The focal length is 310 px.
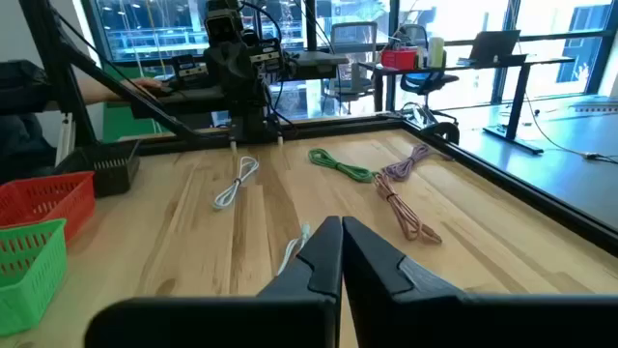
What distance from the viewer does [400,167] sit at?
548mm

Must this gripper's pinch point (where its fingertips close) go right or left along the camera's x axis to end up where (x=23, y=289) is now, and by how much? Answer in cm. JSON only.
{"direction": "left", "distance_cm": 25.5}

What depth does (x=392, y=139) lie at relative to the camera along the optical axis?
71.7cm

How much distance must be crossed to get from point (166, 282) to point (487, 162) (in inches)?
20.43

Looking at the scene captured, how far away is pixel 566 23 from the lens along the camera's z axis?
12.313 feet

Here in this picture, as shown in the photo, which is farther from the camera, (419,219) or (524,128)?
(524,128)

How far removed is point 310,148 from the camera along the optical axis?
0.689 meters

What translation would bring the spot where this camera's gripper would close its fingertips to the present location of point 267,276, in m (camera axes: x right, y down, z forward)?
(-0.061, 0.090, 0.224)

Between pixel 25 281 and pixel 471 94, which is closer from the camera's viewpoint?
pixel 25 281

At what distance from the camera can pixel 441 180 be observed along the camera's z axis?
521 millimetres

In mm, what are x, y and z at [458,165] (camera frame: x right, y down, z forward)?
(262, -17, 571)

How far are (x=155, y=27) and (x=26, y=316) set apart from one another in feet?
11.098

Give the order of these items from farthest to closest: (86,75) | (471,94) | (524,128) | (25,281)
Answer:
(471,94), (524,128), (86,75), (25,281)

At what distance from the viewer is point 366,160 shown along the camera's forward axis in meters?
0.610

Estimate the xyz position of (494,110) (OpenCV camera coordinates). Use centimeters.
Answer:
(226.8, -80.9, 392.2)

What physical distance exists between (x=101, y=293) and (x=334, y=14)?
11.074ft

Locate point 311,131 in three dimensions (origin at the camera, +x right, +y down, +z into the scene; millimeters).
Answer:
(-9, -103, 755)

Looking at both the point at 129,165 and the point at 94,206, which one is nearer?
the point at 94,206

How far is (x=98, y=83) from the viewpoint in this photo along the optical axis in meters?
0.696

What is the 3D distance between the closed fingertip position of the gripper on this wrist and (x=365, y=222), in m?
0.318

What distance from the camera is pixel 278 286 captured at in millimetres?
61

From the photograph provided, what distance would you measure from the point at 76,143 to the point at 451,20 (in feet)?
12.755

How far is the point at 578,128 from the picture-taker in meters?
3.177

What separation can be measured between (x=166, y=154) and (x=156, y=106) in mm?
104

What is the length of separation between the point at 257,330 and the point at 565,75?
208.47 inches

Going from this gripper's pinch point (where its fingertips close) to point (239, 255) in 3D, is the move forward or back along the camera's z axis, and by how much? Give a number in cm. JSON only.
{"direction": "forward", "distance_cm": 25.8}

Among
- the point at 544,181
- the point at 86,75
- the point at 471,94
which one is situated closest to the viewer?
the point at 86,75
